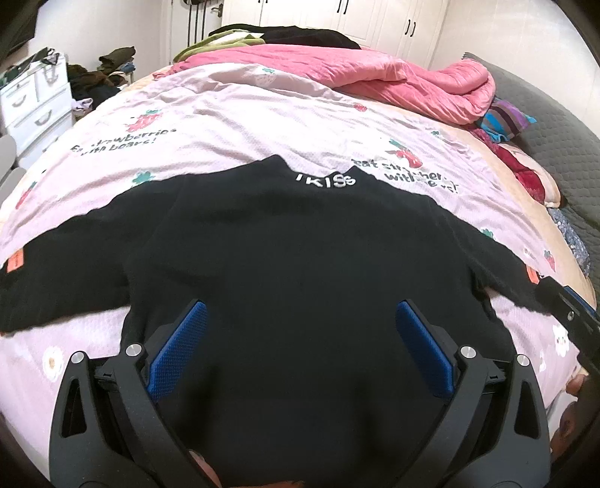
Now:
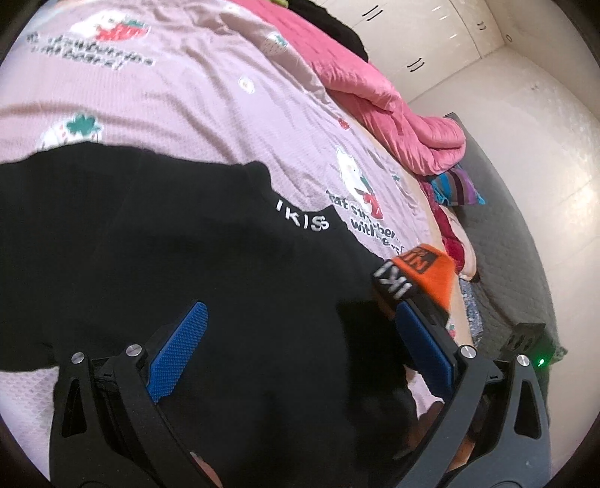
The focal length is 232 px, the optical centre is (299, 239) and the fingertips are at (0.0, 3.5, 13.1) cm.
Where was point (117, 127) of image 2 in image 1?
[166, 171]
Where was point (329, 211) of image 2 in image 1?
[352, 170]
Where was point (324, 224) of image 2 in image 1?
[349, 181]
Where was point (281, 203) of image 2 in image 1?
[300, 176]
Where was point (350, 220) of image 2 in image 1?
[383, 174]
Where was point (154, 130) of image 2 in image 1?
[192, 164]
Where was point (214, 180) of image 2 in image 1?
[239, 175]
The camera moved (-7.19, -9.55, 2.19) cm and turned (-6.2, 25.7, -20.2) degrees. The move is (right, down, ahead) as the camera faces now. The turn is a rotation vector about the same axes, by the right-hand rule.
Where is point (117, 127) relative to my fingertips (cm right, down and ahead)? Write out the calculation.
In image 1: (166, 171)
Lens distortion: noticeable, but triangulation still works here
Corrected for the turn = (166, 171) rotated by (6.2, -25.7, 20.2) degrees = (13, 9)
Disparity in y = 9 - 127 = -118 px
Pixels from centre = 9 - 239 = -230 px
Depth = (focal length · move down - pixels from centre · move ahead) / disparity = (232 · (-9.55) - (-230) · 2.19) / (-118) = (-2215.6 - (-503.7)) / (-118) = -1711.9 / (-118) = 14.5 cm
Right of the camera ≈ -17.0 cm
Down from the camera ≈ -10.4 cm
Offset = (right, down, depth) - fingertips = (-17.0, -10.4, 14.5) - (0.0, 3.5, 13.1) = (-17.0, -13.9, 1.4) cm
Would the fingertips close on that exact spot? no
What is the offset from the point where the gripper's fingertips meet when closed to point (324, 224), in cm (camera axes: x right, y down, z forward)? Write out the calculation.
In image 1: (349, 181)
Lens distortion: small
Corrected for the turn = (349, 181) rotated by (6.2, -25.7, 20.2) degrees = (267, 158)
Disparity in y = 158 - 224 = -66 px
Pixels from centre = 158 - 239 = -81 px
Depth = (focal length · move down - pixels from centre · move ahead) / disparity = (232 · (-9.55) - (-81) · 2.19) / (-66) = (-2215.6 - (-177.39)) / (-66) = -2038.21 / (-66) = 30.9 cm
Right of the camera = (x - centre x) · depth / focal length = (324 - 299) · 30.9 / 232 = 3.3 cm
Down from the camera = (y - centre y) · depth / focal length = (224 - 239) · 30.9 / 232 = -2.0 cm
Offset = (right, down, depth) - fingertips = (3.3, -2.0, 30.9) - (0.0, 3.5, 13.1) = (3.3, -5.5, 17.8) cm
Would the fingertips close on that exact spot? no
